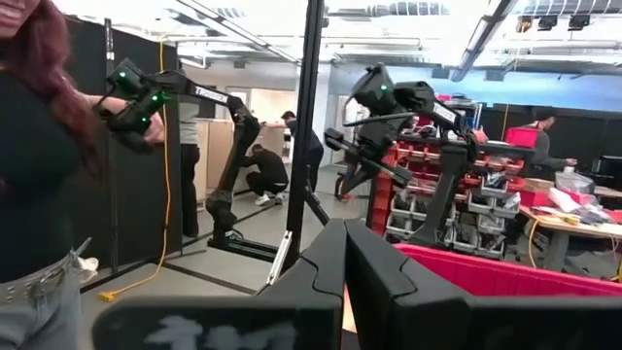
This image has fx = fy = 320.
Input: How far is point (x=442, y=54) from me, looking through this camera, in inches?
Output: About 172.6 inches.
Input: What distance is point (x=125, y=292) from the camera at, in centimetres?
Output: About 197.4 centimetres.
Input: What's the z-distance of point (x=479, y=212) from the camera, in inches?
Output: About 83.0 inches.
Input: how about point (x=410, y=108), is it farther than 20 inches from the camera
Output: Yes.
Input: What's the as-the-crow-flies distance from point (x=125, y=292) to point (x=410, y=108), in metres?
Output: About 2.117 metres.
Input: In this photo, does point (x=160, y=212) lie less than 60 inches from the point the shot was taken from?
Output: No.
